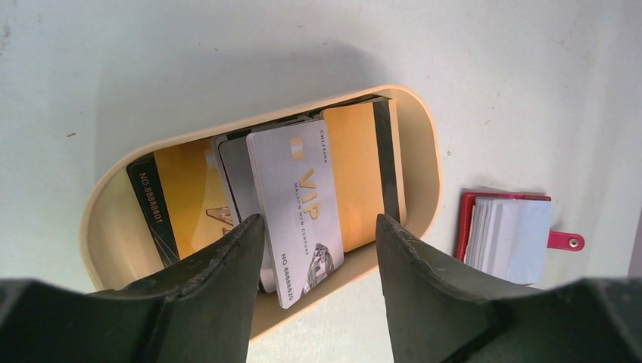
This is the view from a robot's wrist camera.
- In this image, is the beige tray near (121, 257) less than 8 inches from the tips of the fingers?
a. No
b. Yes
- b
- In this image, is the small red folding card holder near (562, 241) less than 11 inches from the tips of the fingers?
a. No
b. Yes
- a
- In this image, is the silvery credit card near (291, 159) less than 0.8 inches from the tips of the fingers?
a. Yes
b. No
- b
